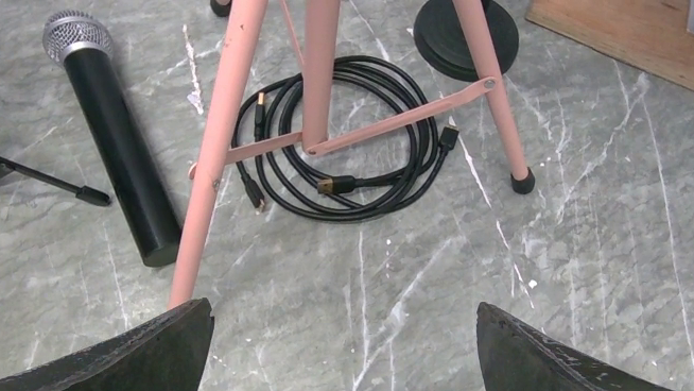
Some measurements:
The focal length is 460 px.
Q: Looking at this frame, how far are the fingertips from the tripod stand seen at [191, 255]? Give it in centimetres.
A: The tripod stand seen at [191, 255] is located 14.7 centimeters from the end effector's fingertips.
Q: How far does the TCP still need to travel forward to reach the level of the black microphone? Give it in centimetres.
A: The forward offset of the black microphone from the gripper's fingertips along the tool axis is 28.4 centimeters.
